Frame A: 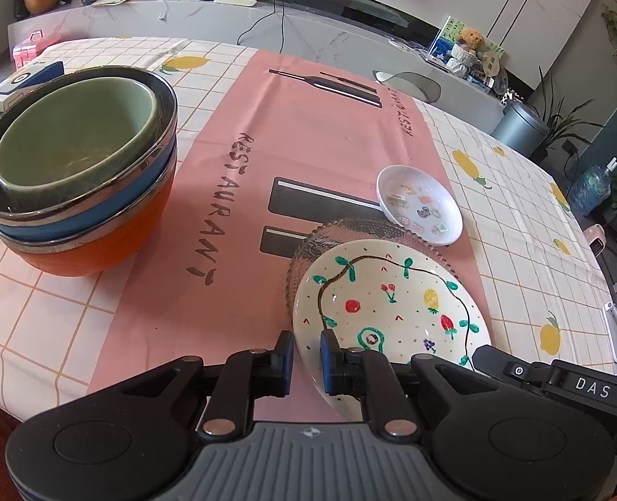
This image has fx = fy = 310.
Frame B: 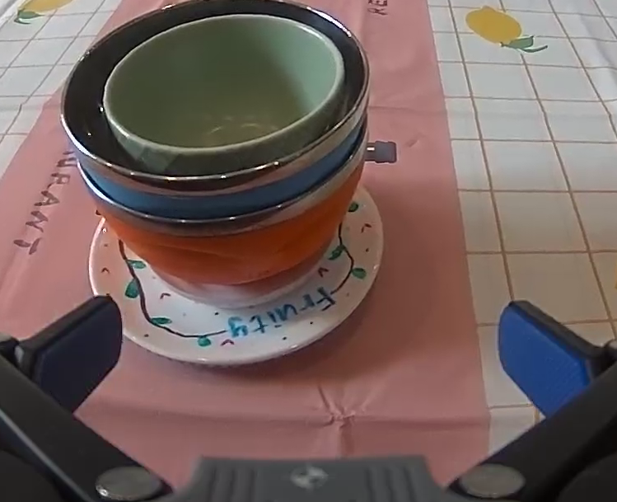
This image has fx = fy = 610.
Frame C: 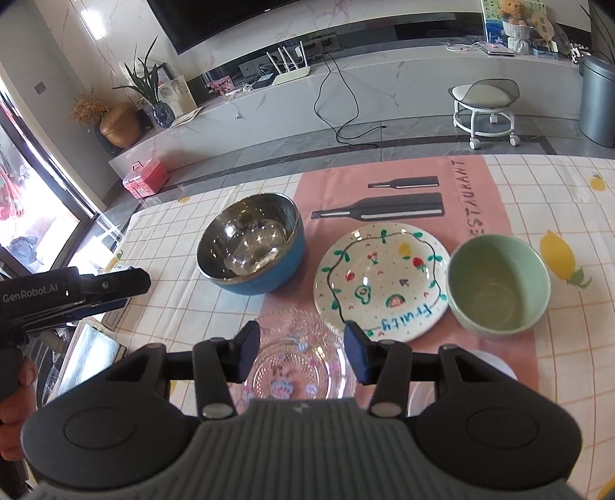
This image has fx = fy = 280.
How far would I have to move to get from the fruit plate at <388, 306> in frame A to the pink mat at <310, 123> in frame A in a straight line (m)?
0.235 m
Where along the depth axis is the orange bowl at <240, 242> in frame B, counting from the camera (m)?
0.229 m
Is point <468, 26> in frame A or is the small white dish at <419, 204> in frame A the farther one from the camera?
point <468, 26> in frame A
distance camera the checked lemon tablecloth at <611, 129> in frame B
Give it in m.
0.383 m
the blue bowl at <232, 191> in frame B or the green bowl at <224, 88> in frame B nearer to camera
the blue bowl
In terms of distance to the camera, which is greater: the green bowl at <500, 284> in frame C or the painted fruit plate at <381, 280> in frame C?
the painted fruit plate
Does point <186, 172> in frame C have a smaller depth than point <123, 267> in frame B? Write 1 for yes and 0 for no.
0
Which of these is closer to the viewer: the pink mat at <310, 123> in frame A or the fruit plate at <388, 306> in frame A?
the fruit plate
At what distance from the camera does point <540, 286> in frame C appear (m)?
0.199 m
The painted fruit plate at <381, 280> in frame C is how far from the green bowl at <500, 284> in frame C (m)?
0.134 m
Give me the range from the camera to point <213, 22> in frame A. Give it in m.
1.124 m
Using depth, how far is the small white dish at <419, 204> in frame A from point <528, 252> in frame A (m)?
0.185 m
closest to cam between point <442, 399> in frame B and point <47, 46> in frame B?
point <442, 399> in frame B
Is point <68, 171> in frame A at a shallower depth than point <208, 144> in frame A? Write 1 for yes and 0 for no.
1
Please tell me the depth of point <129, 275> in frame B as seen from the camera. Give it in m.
0.299 m
